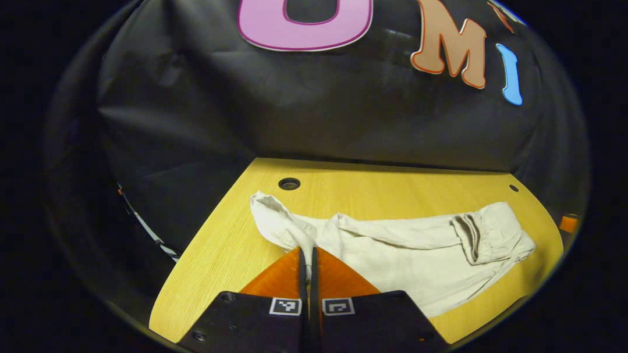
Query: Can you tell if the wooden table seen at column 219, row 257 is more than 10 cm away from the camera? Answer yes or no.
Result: yes
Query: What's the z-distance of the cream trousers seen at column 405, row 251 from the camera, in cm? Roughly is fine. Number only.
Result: 25
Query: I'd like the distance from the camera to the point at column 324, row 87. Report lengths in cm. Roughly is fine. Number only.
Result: 34
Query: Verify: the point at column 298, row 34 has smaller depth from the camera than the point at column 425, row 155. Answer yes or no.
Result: yes
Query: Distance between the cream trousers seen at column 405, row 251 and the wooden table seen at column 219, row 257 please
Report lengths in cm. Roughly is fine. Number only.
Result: 29
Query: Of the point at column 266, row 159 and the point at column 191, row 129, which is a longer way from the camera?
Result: point at column 266, row 159
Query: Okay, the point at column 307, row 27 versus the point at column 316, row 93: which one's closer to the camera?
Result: point at column 307, row 27
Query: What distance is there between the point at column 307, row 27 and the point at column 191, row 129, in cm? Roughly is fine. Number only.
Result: 39
